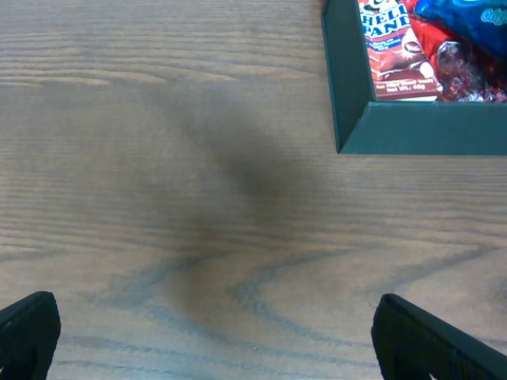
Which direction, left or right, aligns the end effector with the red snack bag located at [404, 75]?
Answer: From what I can see, right.
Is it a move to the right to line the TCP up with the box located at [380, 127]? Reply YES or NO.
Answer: YES
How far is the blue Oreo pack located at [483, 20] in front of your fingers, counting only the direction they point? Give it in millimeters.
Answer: Approximately 276 mm.
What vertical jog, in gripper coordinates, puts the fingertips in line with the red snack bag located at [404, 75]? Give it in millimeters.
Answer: It's 33 mm up in the gripper's frame.
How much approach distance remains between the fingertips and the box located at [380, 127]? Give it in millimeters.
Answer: Estimated 199 mm.
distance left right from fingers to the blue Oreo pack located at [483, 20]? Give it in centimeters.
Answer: 25 cm right.
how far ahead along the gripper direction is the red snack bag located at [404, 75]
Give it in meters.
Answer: 0.23 m or so.
